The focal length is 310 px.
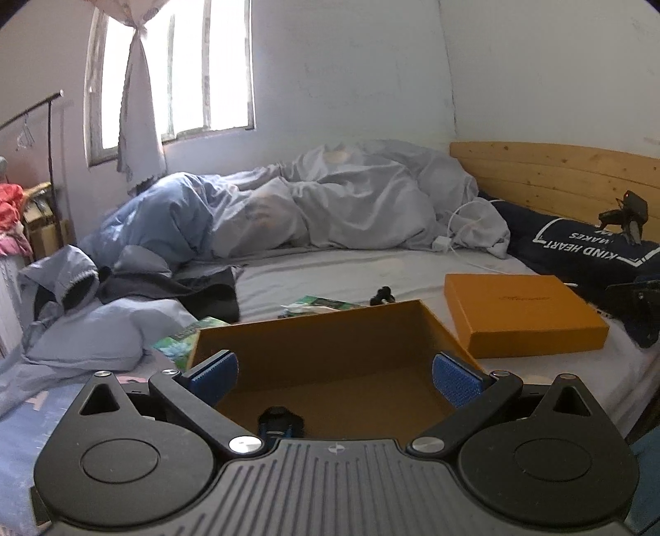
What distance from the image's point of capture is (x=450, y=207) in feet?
3.232

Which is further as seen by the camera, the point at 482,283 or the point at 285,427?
the point at 482,283

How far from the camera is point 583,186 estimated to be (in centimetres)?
72.6

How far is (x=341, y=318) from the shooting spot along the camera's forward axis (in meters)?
0.340

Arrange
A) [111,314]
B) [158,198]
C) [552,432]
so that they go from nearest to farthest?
[552,432] < [111,314] < [158,198]

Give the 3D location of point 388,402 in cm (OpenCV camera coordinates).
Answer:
(5.8, 14.1, 34.2)

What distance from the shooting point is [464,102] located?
1242 mm

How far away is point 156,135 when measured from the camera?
1.006 m

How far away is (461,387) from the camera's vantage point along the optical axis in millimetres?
111

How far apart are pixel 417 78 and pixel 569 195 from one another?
92.9cm

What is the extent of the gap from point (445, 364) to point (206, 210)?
84.1 centimetres

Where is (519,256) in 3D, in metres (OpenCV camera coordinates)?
(0.522, -0.077, 0.783)

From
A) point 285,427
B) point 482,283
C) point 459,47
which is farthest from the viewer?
point 459,47

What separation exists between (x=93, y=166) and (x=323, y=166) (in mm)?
1078

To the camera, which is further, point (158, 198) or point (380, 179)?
point (380, 179)

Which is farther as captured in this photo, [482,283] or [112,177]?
[112,177]

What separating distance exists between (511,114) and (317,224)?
0.935 meters

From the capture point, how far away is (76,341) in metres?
0.378

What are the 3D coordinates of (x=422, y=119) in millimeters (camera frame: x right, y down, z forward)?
(410, -802, 1328)

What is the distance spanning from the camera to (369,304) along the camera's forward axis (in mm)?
585

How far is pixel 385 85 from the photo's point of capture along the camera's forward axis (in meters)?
1.231

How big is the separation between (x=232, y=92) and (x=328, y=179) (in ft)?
2.301

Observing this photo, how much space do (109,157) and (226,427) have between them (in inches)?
59.76
